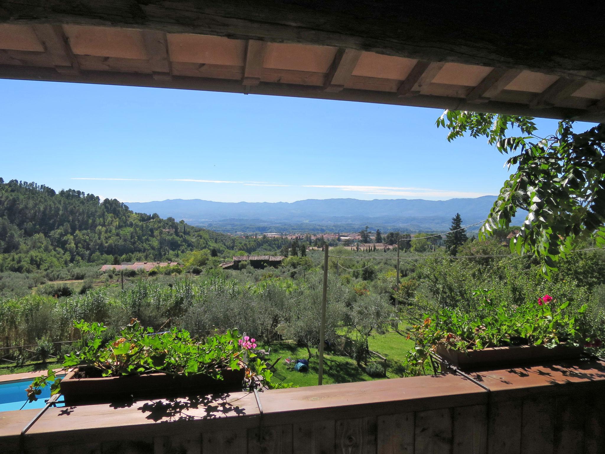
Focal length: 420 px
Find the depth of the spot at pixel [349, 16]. 1.07 m.
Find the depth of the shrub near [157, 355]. 1.32 m.
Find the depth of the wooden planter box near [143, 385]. 1.30 m.
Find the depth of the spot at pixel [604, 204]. 1.33 m.
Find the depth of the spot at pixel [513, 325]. 1.52 m.
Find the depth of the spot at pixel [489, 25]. 1.10 m.
